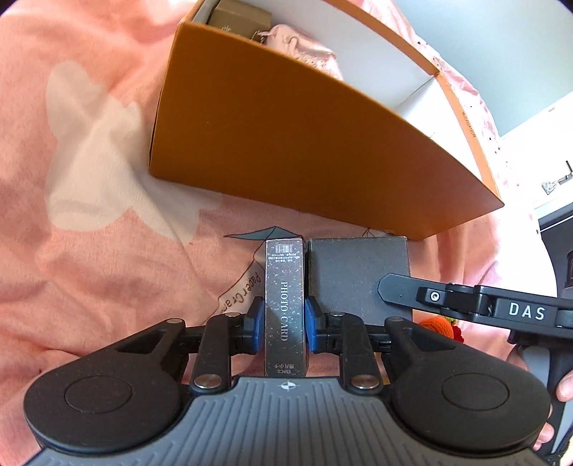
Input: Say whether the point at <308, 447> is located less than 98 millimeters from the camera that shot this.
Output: yes
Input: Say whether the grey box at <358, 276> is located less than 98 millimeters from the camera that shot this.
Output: no
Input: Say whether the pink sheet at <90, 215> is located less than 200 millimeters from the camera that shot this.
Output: yes
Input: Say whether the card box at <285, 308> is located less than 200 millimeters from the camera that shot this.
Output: yes
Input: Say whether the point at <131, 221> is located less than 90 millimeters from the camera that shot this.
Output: no
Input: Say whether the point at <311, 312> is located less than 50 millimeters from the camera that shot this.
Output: no
